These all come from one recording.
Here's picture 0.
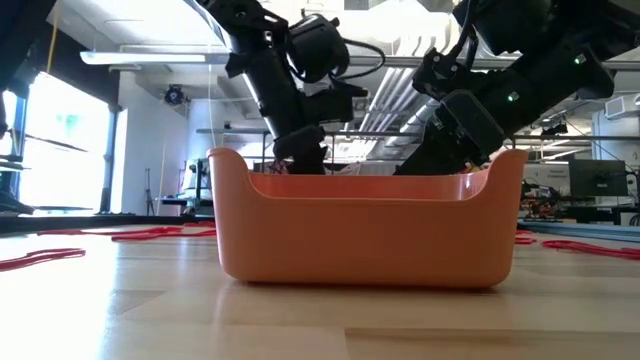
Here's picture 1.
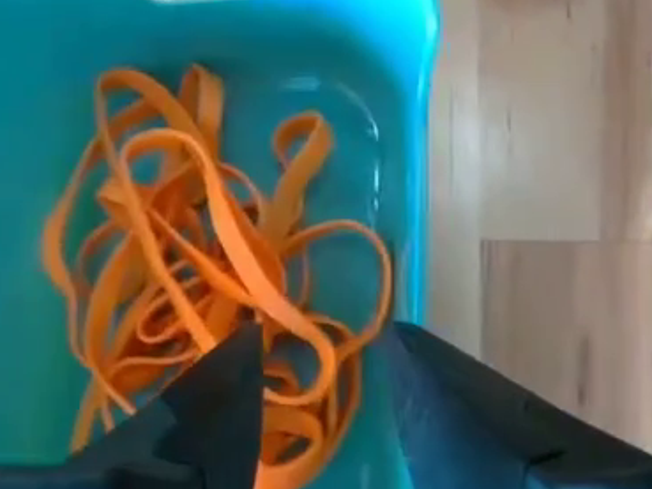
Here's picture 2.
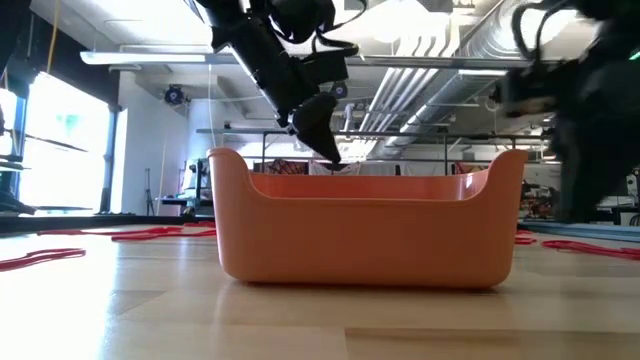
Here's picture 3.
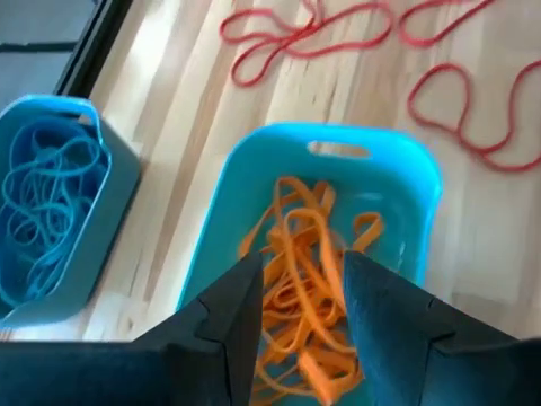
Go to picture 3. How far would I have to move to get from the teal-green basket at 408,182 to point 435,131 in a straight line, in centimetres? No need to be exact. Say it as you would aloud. Six centimetres
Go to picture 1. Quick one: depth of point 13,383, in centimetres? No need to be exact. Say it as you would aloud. Thirteen centimetres
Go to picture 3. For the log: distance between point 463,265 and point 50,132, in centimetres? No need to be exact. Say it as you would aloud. Twenty-nine centimetres
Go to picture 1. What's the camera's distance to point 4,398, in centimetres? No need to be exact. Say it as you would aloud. Thirteen centimetres
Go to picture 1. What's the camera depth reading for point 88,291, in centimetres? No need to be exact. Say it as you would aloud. Fifteen centimetres
